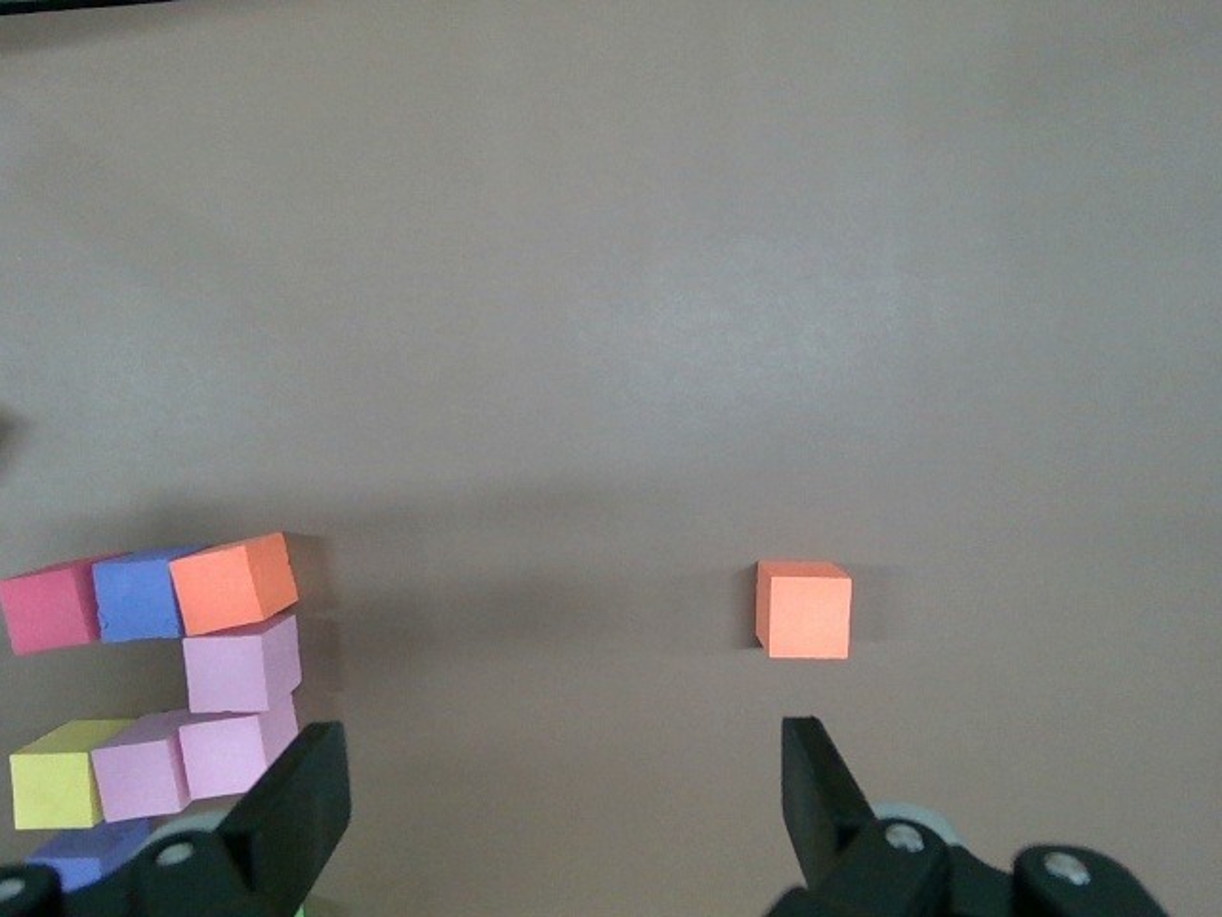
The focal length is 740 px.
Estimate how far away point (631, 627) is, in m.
0.609
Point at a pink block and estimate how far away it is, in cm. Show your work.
Location: (243, 669)
Edges: (239, 628), (248, 711)
Span in the image = √((248 − 239)² + (711 − 628)²) = 83 px
Real span ≈ 6.5 cm
Depth = focal length × real span ÷ span in the image = 740 × 6.5 ÷ 83 = 58.0 cm
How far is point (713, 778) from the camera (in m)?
0.618
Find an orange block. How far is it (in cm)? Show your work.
Location: (804, 597)
Edges: (803, 562), (803, 658)
Span in the image = 658 − 562 = 96 px
Real span ≈ 7.1 cm
Depth = focal length × real span ÷ span in the image = 740 × 7.1 ÷ 96 = 54.7 cm
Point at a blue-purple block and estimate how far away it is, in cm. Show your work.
Location: (138, 602)
Edges: (147, 553), (153, 637)
Span in the image = √((153 − 147)² + (637 − 553)²) = 84 px
Real span ≈ 6.4 cm
Depth = focal length × real span ÷ span in the image = 740 × 6.4 ÷ 84 = 56.4 cm
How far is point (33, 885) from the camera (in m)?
0.096
